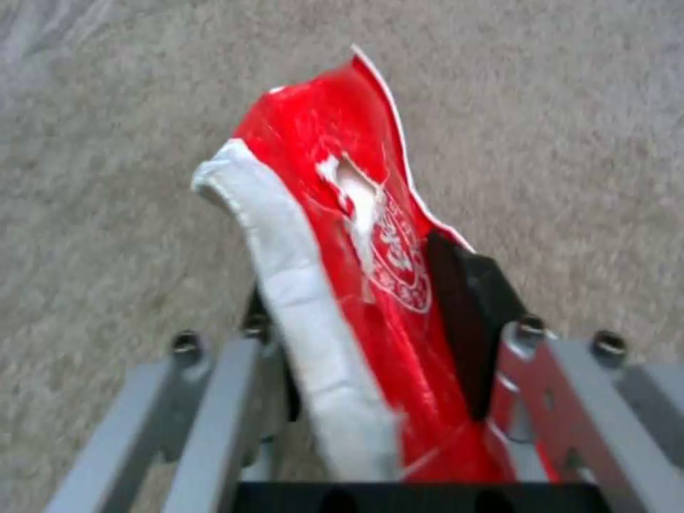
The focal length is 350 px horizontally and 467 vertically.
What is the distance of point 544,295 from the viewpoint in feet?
0.470

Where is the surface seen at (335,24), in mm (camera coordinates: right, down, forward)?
(-5, -109, 218)

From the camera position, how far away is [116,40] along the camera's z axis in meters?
0.204

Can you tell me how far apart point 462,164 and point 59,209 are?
0.187 metres

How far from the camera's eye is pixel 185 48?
0.665 ft

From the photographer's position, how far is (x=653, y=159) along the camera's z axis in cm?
17.8

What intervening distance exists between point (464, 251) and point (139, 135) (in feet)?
0.526

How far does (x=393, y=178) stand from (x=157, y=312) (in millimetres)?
99

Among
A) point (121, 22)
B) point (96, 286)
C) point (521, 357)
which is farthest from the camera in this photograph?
point (121, 22)

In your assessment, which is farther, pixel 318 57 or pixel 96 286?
pixel 318 57

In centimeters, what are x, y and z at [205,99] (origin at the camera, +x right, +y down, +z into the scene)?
(-7.4, -6.3, 18.6)

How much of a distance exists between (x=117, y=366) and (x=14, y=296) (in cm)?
5.1

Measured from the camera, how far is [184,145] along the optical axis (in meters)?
0.171

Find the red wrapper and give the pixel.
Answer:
(342, 236)

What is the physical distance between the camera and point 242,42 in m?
0.207

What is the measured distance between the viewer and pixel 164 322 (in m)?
0.133

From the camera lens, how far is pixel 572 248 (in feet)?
0.504

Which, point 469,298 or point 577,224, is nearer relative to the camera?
point 469,298
